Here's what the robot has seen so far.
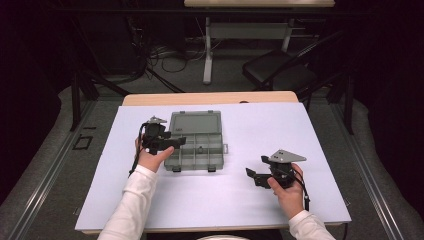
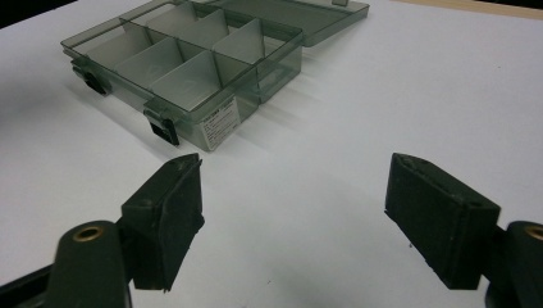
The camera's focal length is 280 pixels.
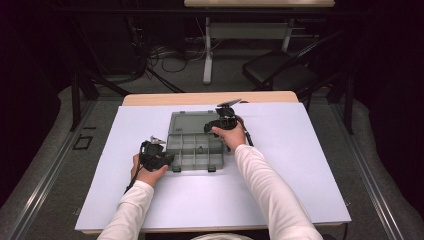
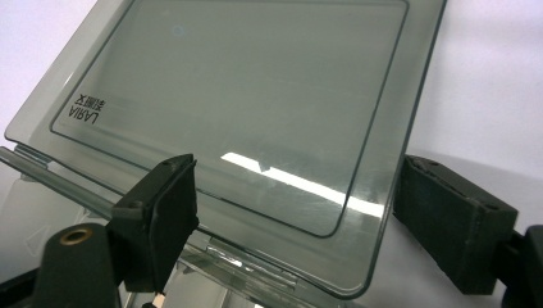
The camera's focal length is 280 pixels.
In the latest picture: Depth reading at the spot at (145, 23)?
Looks like 17.6 cm.
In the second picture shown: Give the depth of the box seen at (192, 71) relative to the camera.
The depth is 22.2 cm.
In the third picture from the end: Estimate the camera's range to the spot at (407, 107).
Roughly 22.2 cm from the viewpoint.
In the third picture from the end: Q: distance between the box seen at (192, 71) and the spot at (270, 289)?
Estimated: 16.9 cm.
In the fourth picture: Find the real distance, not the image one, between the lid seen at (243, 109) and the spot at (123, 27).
Somewhere around 11.6 cm.
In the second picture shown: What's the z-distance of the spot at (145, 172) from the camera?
Around 20.3 cm.
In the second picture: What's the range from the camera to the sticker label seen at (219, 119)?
The depth is 19.9 cm.
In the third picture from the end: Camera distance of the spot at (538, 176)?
The camera is 17.2 cm from the spot at (538, 176).
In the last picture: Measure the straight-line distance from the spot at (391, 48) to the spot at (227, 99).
Straight line: 7.8 cm.
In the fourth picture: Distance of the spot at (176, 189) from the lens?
7.7 cm from the camera.
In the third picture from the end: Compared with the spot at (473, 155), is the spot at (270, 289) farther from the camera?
No
